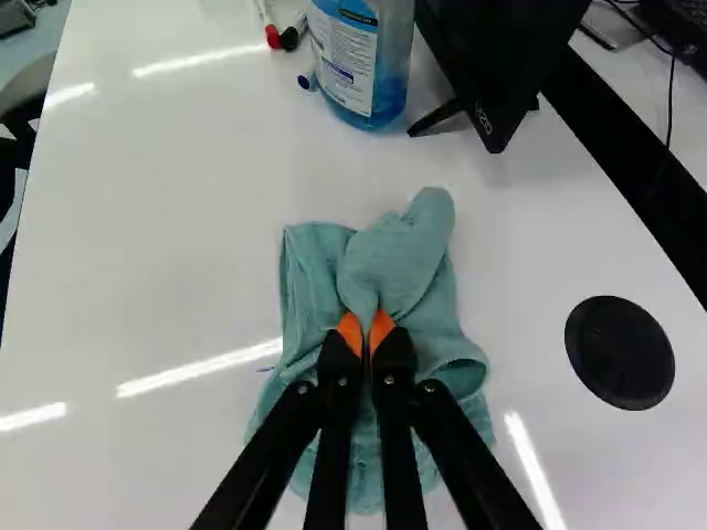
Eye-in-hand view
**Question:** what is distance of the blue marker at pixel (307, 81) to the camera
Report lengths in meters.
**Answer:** The depth is 0.301 m.

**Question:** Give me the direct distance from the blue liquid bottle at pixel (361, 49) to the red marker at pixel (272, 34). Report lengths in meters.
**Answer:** Around 0.199 m.

